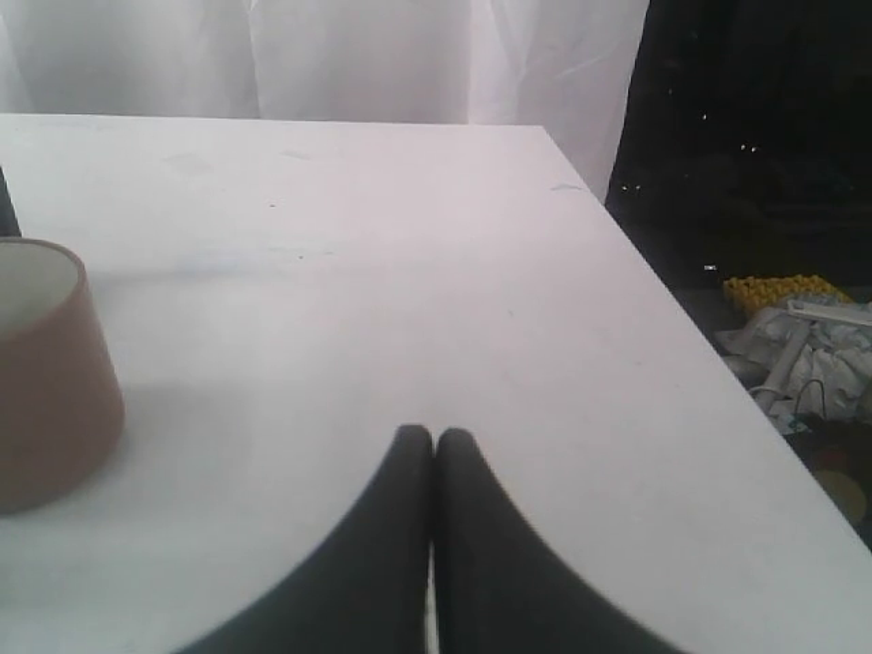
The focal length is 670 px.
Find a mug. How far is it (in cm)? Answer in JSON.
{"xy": [47, 375], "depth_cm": 26.9}
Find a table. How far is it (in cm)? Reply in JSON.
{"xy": [409, 271], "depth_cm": 47.7}
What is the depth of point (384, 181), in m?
0.604
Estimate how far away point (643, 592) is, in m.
0.280
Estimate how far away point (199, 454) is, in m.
0.324
